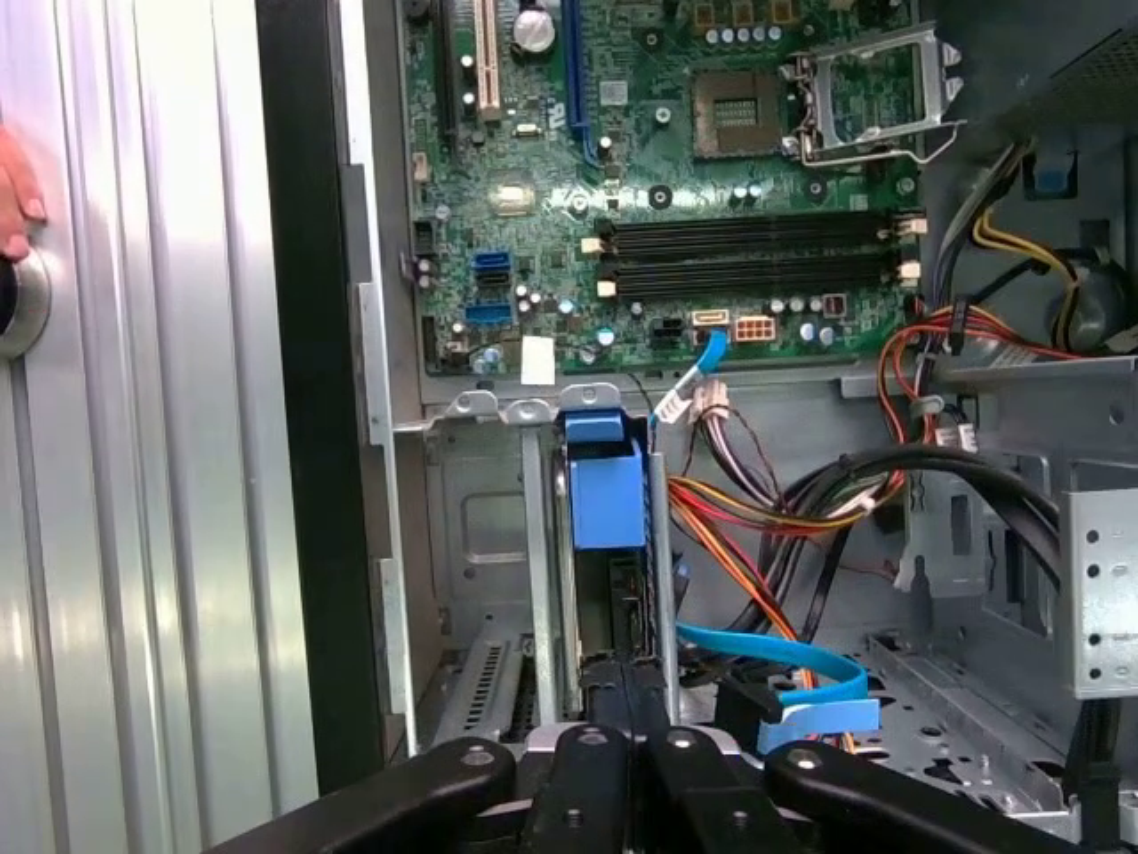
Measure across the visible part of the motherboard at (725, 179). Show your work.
Real span ≈ 24.4 cm
Edge pixels: (412, 189), (919, 174)
Apparent span = √((919 − 412)² + (189 − 174)²) = 507 px
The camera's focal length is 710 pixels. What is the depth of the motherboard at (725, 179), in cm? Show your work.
Distance from the camera = focal length × real span ÷ apparent span = 710 × 24.4 ÷ 507 = 34.2 cm
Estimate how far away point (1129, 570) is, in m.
0.199
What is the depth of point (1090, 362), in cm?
22.5
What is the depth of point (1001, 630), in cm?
29.3
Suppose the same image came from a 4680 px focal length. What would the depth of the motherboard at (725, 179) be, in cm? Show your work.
Distance from the camera = focal length × real span ÷ apparent span = 4680 × 24.4 ÷ 507 = 225.2 cm
